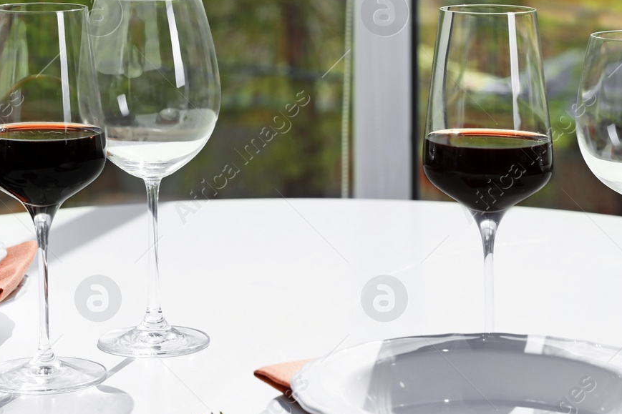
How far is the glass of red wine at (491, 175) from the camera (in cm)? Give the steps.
Edge pixels: (487, 4), (487, 332)
Actual size ≈ 23.5 cm
Apparent size = 332 - 4 = 328 px
Focal length ≈ 1100 px
Depth = focal length * actual size / apparent size = 1100 * 23.5 / 328 = 78.8 cm
